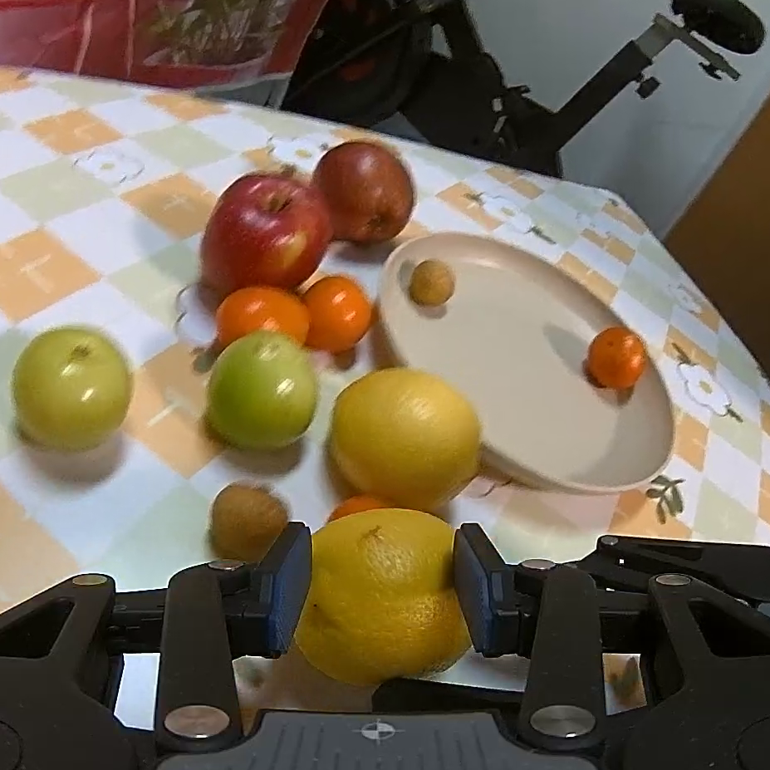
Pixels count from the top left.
To push the small brown fruit at column 251, row 514 away from the lemon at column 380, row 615, which side of the small brown fruit at column 251, row 514 does my hand go on, right or left, from the camera's view?
Answer:
Right.
Panning which way, left or right, would carry the red apple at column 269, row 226 out of view before it ever reaches the centre?
Answer:
Right.
If the lens is focused on the red apple, should I tell the photographer to turn the focus farther or nearer to sharpen the lemon?
Answer:
Nearer.
After rotating the picture half a turn, is the lemon on the left or right of the small brown fruit at column 251, row 514?
Answer:
Left.
To tow the beige plate at column 514, row 335 closer to the centre of the photo, which side of it should the rope be tied to, right or left?
Answer:
Left.
